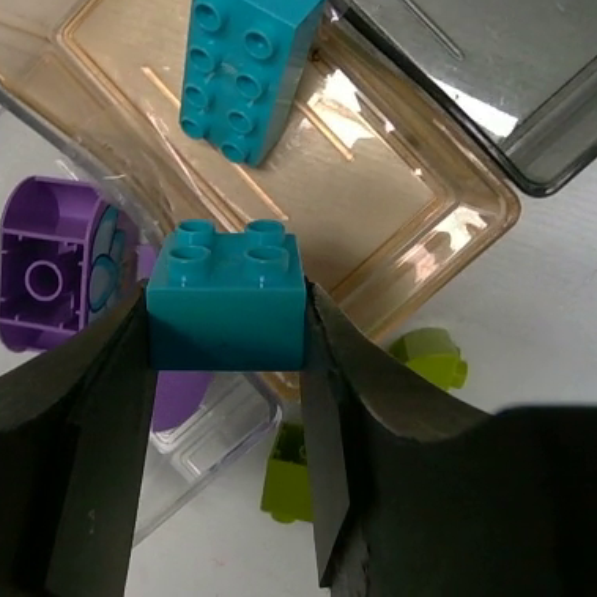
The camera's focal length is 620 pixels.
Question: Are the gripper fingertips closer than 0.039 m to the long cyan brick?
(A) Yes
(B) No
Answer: B

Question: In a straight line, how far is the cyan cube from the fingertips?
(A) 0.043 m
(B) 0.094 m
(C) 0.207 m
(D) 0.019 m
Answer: D

